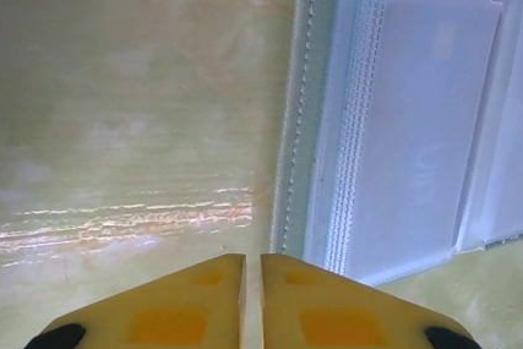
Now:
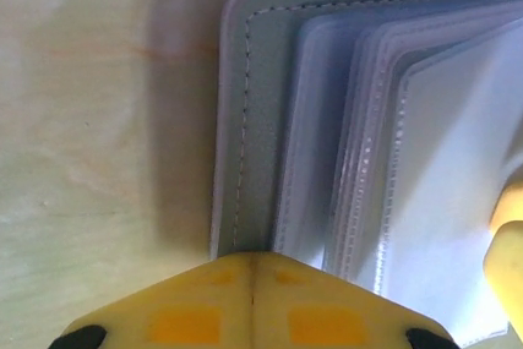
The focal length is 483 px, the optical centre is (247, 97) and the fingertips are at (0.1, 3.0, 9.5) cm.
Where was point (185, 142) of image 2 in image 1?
[262, 62]
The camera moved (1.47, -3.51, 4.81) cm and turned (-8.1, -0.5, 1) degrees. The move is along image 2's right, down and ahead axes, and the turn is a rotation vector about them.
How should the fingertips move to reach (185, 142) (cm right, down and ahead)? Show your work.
Match in image 1: (262, 62)
Lens distortion: small
With the camera's turn undone = (262, 62) rotated by (8.1, 0.5, -1) degrees = (265, -8)
Parallax in y = -8 - 142 = -150 px
Pixels from centre = -8 - 97 = -105 px
Depth = (focal length * move down - pixels from centre * move ahead) / parallax = (483 * (-3.51) - (-105) * 4.81) / (-150) = (-1695.33 - (-505.05)) / (-150) = -1190.28 / (-150) = 7.9 cm
Right of the camera = (x - centre x) * depth / focal length = (185 - 247) * 7.9 / 483 = -1.0 cm
Down from the camera = (y - centre y) * depth / focal length = (142 - 97) * 7.9 / 483 = 0.7 cm
From the fingertips = (right, down, depth) - fingertips = (-1.0, 0.7, 7.9) - (0.1, 3.0, 9.5) = (-1.1, -2.3, -1.6) cm
Between the fingers? no
